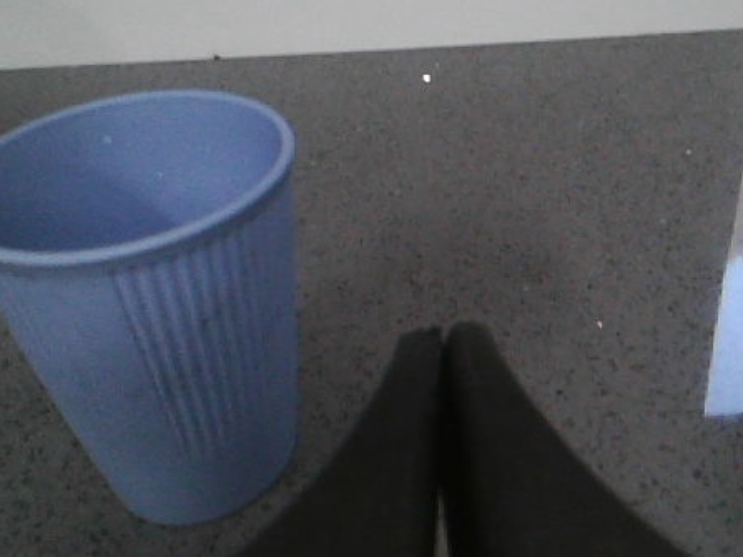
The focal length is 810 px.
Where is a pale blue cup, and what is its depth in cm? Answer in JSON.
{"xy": [137, 286], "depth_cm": 17.5}
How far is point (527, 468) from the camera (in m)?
0.078
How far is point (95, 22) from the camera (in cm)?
52.3
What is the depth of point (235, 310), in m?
0.194
